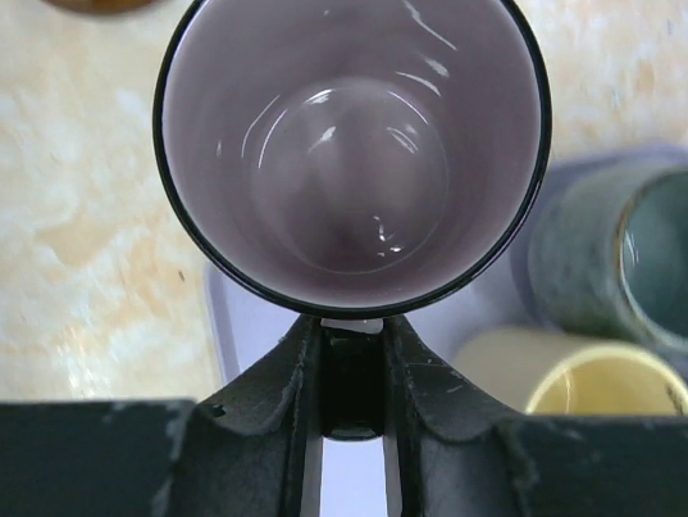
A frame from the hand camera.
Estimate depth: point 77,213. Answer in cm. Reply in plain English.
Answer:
The depth of point 77,213 is 26.7 cm.
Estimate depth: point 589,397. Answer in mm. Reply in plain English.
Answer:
Seen from the camera, point 589,397 lies at a depth of 255 mm.
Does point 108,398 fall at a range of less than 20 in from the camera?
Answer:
Yes
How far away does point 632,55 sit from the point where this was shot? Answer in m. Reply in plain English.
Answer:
Measured from the camera, point 632,55 is 0.307 m away.
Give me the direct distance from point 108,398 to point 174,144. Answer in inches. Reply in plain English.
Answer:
Point 174,144 lies at a distance from point 108,398 of about 8.3 in.
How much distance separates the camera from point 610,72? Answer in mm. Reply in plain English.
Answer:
Point 610,72 lies at roughly 305 mm from the camera.
